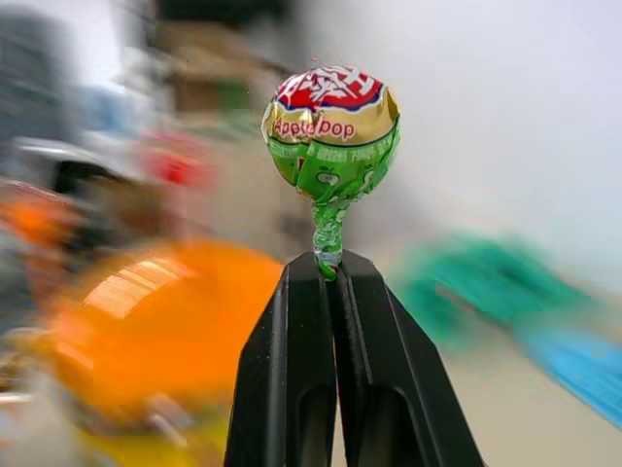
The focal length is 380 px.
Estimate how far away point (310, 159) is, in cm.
7.9
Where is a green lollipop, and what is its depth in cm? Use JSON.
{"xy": [330, 123], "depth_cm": 7.8}
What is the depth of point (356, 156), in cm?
7.8
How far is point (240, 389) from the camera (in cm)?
6.0
